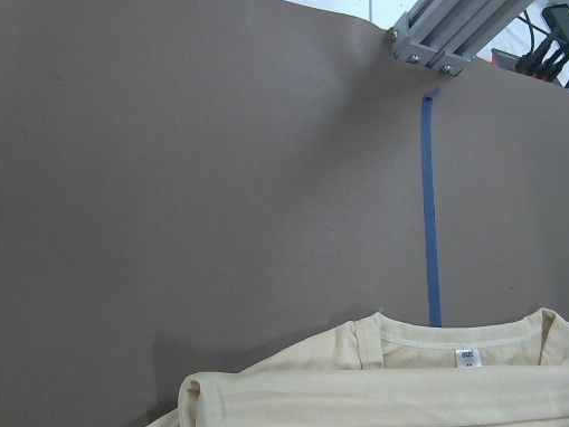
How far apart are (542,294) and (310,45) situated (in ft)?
0.914

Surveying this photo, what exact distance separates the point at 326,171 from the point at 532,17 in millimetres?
501

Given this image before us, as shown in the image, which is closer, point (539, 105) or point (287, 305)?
point (287, 305)

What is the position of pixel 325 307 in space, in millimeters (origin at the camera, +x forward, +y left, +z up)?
(351, -28, -64)

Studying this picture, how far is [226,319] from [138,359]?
0.057m

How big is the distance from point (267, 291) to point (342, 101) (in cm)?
16.9

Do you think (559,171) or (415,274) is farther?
(559,171)

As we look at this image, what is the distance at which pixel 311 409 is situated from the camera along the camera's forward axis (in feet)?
1.053

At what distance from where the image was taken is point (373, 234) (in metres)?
0.384

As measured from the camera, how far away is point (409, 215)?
40.1 cm

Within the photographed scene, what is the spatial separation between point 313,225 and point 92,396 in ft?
0.584

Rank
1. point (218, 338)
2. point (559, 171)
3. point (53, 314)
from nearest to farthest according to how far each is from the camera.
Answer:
point (53, 314) < point (218, 338) < point (559, 171)

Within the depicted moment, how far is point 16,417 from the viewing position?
0.891 feet

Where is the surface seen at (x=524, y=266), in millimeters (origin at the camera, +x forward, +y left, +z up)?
(423, -198, -44)

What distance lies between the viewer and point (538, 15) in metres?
0.714

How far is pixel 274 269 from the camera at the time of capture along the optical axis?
348 millimetres

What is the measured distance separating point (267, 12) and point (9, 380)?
12.45 inches

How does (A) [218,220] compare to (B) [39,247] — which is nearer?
(B) [39,247]

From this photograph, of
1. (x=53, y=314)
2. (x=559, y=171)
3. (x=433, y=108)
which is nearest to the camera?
(x=53, y=314)

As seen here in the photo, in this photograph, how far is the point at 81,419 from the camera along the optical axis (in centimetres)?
28.2

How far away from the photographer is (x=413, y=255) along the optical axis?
1.277ft

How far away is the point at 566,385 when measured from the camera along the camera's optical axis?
393 mm

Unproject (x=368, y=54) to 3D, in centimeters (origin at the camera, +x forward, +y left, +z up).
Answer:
(44.1, -7.1, 13.4)
